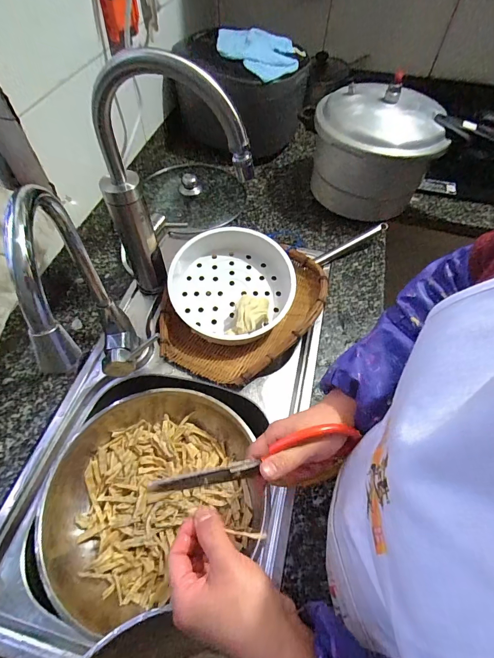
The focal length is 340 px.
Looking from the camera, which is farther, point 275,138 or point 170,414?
point 275,138

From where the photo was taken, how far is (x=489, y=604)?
0.425 ft

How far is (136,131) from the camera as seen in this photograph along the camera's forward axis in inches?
32.67

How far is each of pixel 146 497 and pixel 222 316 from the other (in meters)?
0.32

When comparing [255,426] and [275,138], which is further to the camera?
[275,138]

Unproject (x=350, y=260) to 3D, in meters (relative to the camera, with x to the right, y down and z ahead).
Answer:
(0.217, -0.145, 0.715)

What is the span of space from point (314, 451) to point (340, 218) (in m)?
0.61

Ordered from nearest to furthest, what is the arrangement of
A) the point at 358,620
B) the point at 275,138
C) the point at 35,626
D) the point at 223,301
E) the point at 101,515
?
the point at 358,620
the point at 35,626
the point at 101,515
the point at 223,301
the point at 275,138

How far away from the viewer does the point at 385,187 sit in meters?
0.70

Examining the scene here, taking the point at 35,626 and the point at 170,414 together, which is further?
the point at 170,414

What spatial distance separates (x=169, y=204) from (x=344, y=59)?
750mm

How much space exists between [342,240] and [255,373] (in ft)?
1.28

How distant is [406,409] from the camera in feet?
0.66

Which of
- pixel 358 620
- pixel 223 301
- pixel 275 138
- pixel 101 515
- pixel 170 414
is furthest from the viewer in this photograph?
pixel 275 138

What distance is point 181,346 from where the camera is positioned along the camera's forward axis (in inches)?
24.31

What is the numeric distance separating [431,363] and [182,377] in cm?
43.7

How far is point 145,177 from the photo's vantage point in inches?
34.60

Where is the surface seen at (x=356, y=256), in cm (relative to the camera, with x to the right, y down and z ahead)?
(23.1, -15.3, 72.0)

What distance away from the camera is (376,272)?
69.7 cm

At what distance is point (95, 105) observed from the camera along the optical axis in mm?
412

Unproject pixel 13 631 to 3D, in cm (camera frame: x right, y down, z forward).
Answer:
(-26.1, 33.9, 38.1)

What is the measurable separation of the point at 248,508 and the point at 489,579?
423 millimetres

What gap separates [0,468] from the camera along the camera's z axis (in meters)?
0.48
